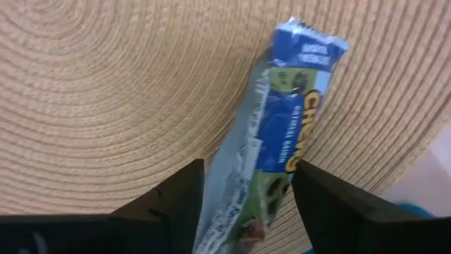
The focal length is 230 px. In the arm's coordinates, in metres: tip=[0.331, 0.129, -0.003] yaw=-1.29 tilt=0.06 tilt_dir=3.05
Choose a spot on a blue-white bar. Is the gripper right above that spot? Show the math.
Blue-white bar: pixel (282, 152)
Spot straight below the gripper: (248, 167)
Offset right in the image ≈ 0.009 m
Offset up in the image ≈ 0.021 m
Image right, in the arm's axes = (cos(yaw), sin(yaw)) = (cos(-1.29), sin(-1.29)) = (0.277, -0.961)
Image up, in the arm's axes = (-sin(yaw), cos(yaw)) = (0.961, 0.277)
Move = offset right * image right + offset up * image up = 0.009 * (0.277, -0.961) + 0.021 * (0.961, 0.277) = (0.023, -0.003) m
New position = tip + move = (0.331, 0.129) + (0.023, -0.003) = (0.354, 0.126) m
Length of the move = sqrt(0.023^2 + (-0.003)^2) = 0.023 m
Lined up (within 0.02 m)? 0.023 >= 0.02, so no
